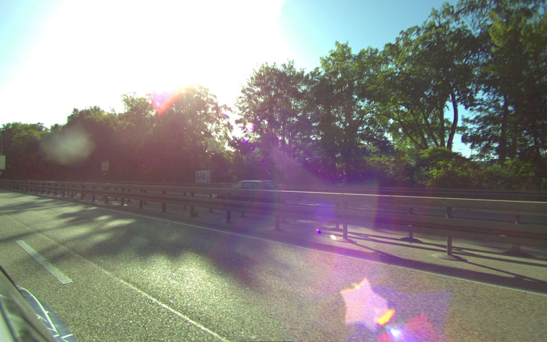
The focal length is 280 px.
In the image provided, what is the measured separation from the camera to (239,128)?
30.1 meters

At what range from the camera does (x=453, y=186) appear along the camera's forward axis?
18919mm

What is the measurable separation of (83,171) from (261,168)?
163ft

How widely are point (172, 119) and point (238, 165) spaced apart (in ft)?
31.0

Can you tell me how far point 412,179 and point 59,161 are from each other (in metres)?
71.2

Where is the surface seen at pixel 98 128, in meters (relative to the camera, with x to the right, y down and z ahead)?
(-31.03, -7.38, 51.64)

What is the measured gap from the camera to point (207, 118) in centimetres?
3543

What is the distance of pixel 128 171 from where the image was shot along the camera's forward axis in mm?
50184

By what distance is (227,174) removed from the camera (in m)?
42.2

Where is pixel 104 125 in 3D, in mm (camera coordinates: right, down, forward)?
(-28808, -7559, 49845)

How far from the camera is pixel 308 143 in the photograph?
96.6 ft

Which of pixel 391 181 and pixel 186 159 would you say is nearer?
pixel 391 181

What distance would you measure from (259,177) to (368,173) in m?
11.5

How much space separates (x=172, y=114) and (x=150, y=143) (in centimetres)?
743

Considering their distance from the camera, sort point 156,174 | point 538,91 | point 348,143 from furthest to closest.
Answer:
point 156,174
point 348,143
point 538,91

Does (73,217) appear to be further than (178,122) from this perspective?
No

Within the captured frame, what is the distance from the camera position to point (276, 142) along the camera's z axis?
26.5m

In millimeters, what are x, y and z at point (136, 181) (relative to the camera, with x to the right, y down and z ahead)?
(-23439, 1923, 50295)

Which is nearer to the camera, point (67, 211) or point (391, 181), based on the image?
point (67, 211)

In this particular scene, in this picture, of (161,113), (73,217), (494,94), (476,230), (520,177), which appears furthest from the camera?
(161,113)

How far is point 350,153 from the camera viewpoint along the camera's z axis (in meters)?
26.0

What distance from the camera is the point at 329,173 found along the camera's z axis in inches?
1015

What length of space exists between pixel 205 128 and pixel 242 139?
8.96 m
